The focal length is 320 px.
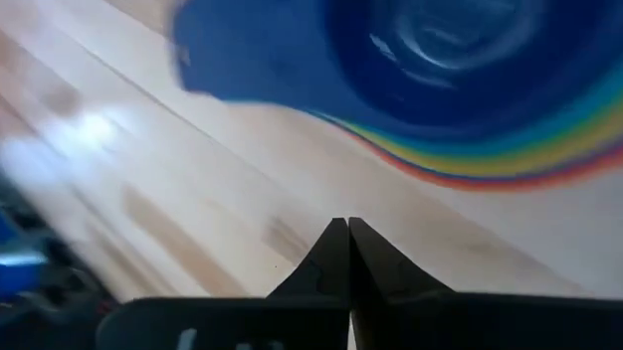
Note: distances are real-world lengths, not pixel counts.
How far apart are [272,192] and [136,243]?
19.6cm

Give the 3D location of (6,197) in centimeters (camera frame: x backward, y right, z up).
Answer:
(-47.0, -44.8, -3.3)

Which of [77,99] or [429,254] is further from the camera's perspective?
[77,99]

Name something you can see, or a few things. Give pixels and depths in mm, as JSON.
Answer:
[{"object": "blue cup", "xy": [408, 57], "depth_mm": 131}]

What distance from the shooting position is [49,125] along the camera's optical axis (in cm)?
34.4

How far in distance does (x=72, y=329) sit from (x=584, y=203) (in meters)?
0.464

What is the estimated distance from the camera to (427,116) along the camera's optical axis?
133mm

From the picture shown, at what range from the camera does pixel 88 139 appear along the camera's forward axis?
0.304 m

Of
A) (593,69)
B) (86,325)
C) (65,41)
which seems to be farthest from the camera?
(86,325)

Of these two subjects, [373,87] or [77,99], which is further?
[77,99]

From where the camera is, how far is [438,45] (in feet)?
0.405

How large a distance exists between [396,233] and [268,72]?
0.105 m

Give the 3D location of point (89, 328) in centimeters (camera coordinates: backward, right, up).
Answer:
(-36.0, -25.2, -17.4)

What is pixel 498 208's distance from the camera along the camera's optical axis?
128 mm

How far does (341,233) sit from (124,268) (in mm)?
338

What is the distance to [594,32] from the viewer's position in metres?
0.099

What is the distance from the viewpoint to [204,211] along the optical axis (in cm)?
23.6

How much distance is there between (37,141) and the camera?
37.4 cm
